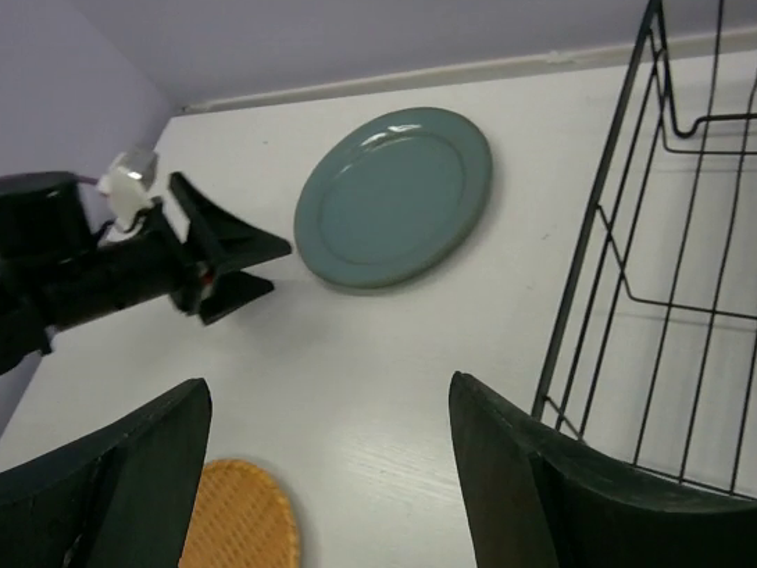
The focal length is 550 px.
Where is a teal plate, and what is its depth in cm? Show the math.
Pixel: (391, 197)
Edges: (317, 275), (471, 120)
Apparent span = sqrt((471 - 317)**2 + (275 - 120)**2) = 218 px
Actual span ~ 21.7 cm
Depth = focal length * actual span / apparent span = 550 * 21.7 / 218 = 54.7 cm
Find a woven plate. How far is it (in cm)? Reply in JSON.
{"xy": [228, 556], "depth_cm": 47.3}
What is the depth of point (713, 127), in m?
0.441
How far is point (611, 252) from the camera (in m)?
0.439
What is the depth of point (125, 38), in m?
0.810
